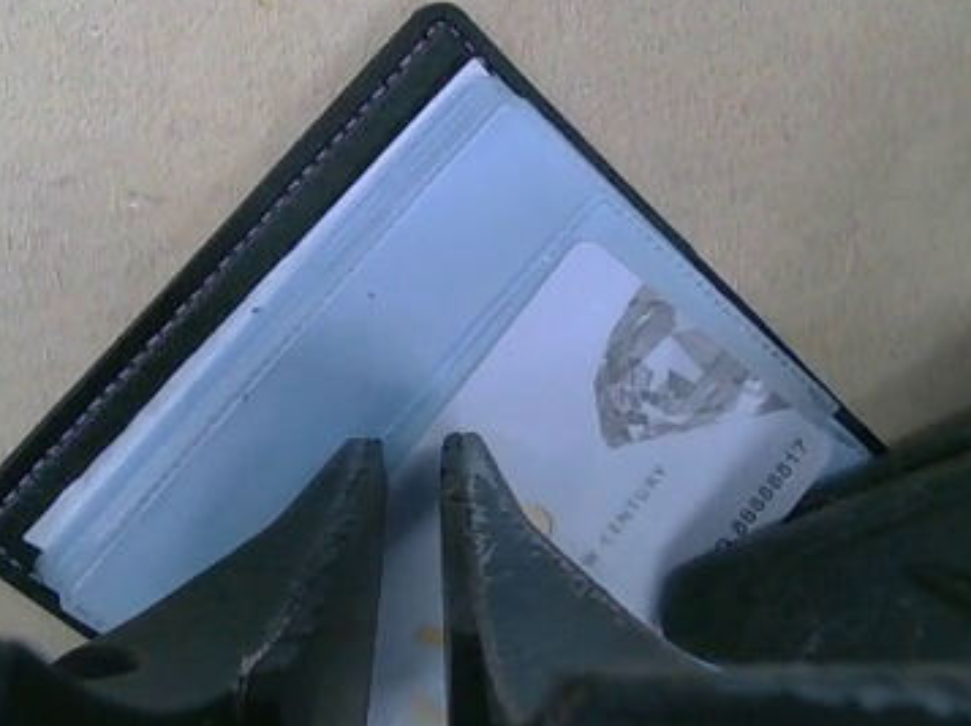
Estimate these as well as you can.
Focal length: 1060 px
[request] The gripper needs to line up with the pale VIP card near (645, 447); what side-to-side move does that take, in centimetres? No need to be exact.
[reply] Right 4 cm
